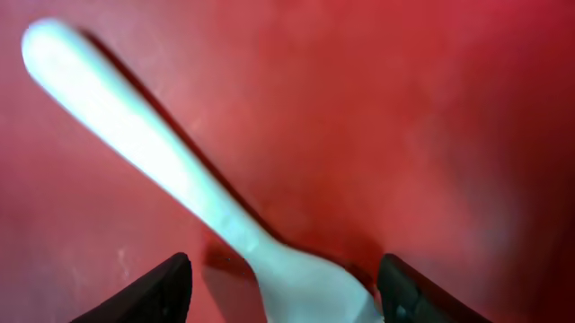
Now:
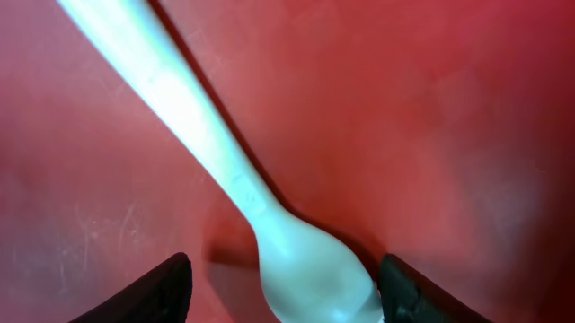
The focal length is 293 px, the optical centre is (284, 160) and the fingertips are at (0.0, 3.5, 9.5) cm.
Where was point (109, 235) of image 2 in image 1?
[100, 277]
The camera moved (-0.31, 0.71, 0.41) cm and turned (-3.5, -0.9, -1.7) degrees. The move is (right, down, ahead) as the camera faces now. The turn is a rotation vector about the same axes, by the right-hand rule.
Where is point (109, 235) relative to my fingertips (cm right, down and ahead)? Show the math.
Match in image 1: (100, 277)
Lens distortion: small
Corrected for the turn = (100, 277) rotated by (3.5, 0.9, 1.7) degrees = (107, 250)
Parallax in y = 250 - 235 = 15 px
Pixels from centre = 250 - 160 = 90 px
Depth = (focal length * move down - pixels from centre * move ahead) / parallax = (293 * 0.71 - 90 * 0.41) / 15 = (208.03 - 36.9) / 15 = 171.13 / 15 = 11.4 cm
Right of the camera = (x - centre x) * depth / focal length = (109 - 284) * 11.4 / 293 = -6.8 cm
Down from the camera = (y - centre y) * depth / focal length = (235 - 160) * 11.4 / 293 = 2.9 cm
Offset = (right, down, depth) - fingertips = (-6.8, 2.9, 11.4) - (0.0, 3.5, 9.5) = (-6.8, -0.6, 1.9) cm
Would the fingertips close on that exact spot? no
